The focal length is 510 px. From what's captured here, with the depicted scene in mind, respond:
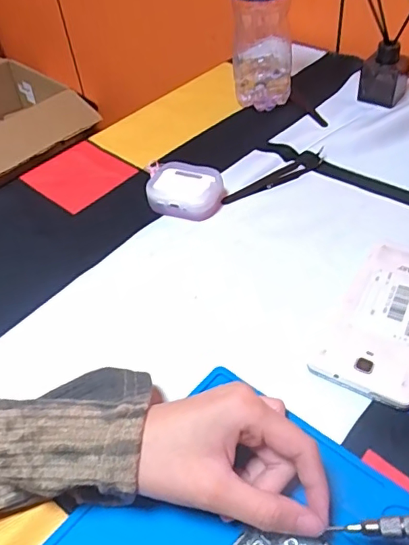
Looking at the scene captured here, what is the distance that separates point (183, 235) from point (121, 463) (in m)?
0.234

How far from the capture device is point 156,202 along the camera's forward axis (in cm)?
46.9

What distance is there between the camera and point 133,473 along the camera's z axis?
0.845ft

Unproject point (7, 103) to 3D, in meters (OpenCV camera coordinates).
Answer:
(-0.425, -0.366, 1.146)

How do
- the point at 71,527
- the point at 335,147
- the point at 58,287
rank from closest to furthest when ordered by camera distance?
the point at 71,527
the point at 58,287
the point at 335,147

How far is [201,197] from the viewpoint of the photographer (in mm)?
453

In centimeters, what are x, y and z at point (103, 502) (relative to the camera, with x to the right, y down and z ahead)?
(-5.6, 12.9, 29.1)

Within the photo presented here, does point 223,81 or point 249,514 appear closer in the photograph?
point 249,514

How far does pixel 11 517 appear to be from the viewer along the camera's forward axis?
0.292 m

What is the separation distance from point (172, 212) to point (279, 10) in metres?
0.245

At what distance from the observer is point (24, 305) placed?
15.84 inches

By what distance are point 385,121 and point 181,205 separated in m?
0.246

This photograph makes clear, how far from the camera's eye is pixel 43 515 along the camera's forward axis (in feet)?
0.954

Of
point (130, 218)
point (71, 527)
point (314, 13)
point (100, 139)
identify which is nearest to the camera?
point (71, 527)

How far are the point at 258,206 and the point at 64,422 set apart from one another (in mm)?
276

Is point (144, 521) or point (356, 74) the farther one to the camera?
point (356, 74)

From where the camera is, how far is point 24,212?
50.1cm

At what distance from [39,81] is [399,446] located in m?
1.131

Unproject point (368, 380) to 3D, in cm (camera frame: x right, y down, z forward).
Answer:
(10.5, 7.0, 32.4)

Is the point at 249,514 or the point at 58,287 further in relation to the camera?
the point at 58,287

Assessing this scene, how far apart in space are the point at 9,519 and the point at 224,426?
0.450 feet

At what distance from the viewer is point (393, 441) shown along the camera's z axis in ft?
0.997

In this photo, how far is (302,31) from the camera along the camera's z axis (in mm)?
733
